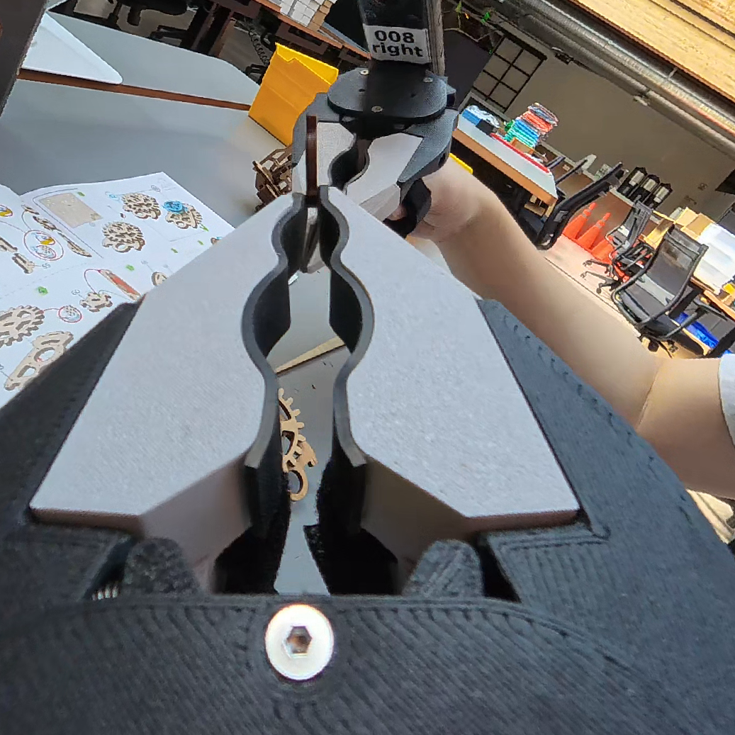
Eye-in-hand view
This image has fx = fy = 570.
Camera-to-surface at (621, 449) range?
78 mm, roughly.
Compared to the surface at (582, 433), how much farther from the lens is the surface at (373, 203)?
It's 199 mm farther away.
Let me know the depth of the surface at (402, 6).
Looks like 279 mm.
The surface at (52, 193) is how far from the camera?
I'd estimate 316 mm.
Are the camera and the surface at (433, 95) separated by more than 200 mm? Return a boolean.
True
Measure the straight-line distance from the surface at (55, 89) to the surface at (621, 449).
roughly 518 mm
